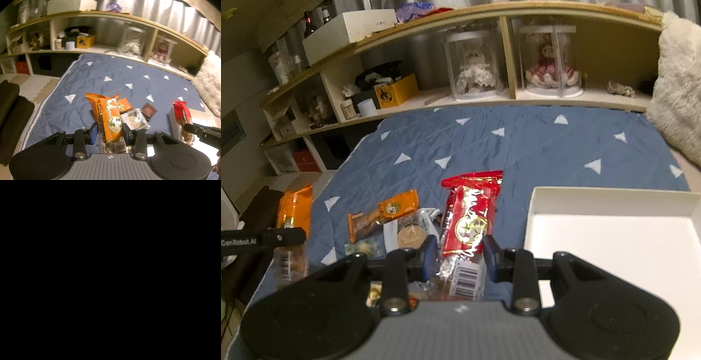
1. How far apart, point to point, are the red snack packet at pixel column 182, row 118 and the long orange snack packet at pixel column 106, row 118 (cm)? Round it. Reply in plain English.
Estimated: 20 centimeters.
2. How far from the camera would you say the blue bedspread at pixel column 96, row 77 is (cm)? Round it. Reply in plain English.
Looks like 44 centimeters.
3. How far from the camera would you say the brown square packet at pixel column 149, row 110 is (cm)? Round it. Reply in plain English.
About 36 centimeters.
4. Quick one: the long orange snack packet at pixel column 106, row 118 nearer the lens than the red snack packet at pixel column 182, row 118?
Yep
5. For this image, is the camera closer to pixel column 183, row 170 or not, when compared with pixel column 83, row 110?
Yep
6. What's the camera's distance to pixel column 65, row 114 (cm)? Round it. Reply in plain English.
The depth is 29 centimeters.
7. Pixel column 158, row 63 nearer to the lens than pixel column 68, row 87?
Nope
